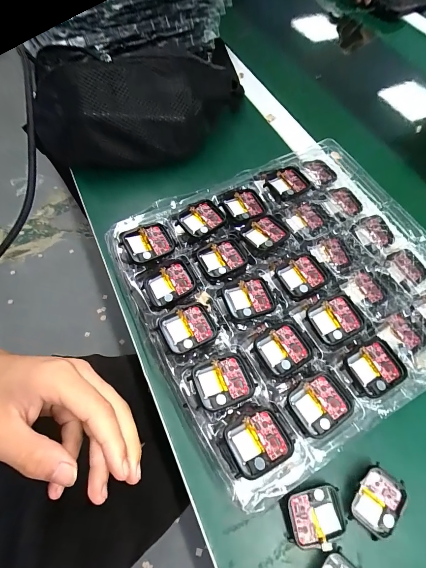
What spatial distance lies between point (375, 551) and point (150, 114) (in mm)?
470

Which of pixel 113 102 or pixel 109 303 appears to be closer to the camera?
pixel 113 102

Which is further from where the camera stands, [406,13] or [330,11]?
[330,11]

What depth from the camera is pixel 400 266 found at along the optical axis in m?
0.302

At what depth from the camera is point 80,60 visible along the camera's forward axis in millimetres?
335

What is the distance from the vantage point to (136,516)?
1.318 feet

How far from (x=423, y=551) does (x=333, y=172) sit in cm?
36.1

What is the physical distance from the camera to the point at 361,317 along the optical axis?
26.3 centimetres

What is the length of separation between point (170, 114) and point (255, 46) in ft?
1.141

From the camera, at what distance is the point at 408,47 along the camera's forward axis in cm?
80.9

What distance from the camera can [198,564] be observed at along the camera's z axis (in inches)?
30.37

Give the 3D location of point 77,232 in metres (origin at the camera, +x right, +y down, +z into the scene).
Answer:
(-0.532, -0.204, 1.180)

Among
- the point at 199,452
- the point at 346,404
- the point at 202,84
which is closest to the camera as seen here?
the point at 346,404

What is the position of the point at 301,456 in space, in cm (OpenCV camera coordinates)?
(6.3, 12.3, 21.5)

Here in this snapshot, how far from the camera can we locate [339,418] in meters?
0.226

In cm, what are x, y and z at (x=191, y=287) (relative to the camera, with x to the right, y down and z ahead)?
(-1.9, 0.3, 26.9)

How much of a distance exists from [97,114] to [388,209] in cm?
33.9

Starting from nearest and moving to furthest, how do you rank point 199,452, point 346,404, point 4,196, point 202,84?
1. point 346,404
2. point 199,452
3. point 202,84
4. point 4,196

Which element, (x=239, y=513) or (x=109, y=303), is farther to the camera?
(x=109, y=303)

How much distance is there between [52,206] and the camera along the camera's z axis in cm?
125.2

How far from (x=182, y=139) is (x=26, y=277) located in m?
0.985

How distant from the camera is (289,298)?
10.62 inches

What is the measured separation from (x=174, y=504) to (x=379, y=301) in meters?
0.459
